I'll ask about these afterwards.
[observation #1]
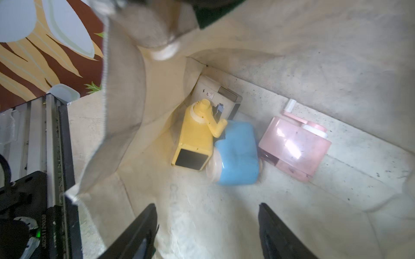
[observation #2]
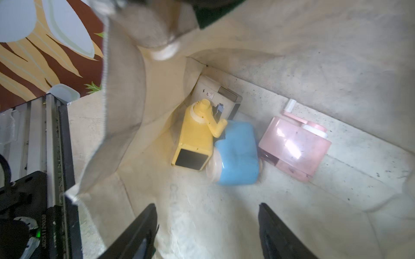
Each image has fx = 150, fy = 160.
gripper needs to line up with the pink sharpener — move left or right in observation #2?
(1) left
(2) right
2
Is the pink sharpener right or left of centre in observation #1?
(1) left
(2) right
2
